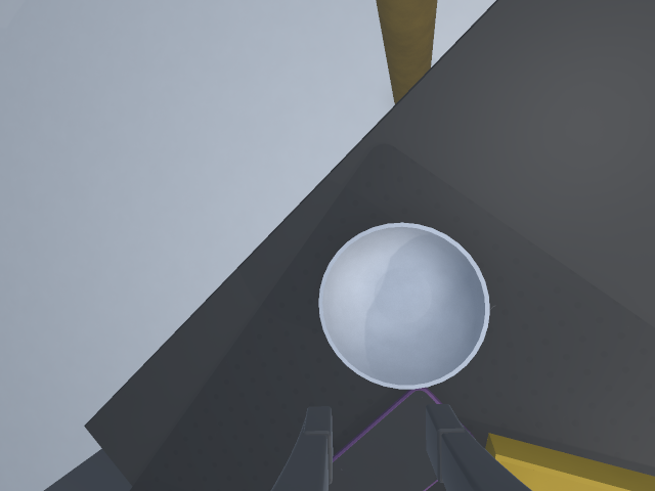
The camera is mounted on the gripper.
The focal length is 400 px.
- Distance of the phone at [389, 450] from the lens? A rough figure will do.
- The depth is 342 mm.
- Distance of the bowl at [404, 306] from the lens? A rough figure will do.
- The depth is 337 mm.
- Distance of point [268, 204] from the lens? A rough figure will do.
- The depth is 1179 mm.
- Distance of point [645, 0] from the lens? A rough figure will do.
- The depth is 293 mm.
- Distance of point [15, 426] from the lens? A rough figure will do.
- The depth is 1429 mm.
